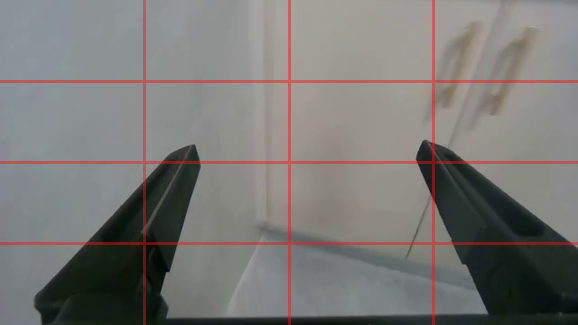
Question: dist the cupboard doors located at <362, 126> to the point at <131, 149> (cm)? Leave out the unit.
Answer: 44.1

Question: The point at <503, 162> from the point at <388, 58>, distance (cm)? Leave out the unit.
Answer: 31.7

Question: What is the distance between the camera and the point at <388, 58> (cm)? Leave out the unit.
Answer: 53.8

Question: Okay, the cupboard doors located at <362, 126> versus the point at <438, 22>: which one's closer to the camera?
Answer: point at <438, 22>

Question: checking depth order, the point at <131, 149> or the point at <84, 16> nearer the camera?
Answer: point at <84, 16>

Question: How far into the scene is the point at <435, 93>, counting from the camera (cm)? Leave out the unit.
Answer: 55.0

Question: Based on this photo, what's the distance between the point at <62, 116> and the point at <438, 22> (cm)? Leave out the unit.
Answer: 54.3

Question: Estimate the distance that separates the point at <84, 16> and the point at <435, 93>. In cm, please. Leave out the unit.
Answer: 54.3

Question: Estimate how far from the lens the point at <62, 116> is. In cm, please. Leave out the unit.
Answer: 27.0

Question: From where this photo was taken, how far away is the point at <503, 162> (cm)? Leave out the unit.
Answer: 58.7

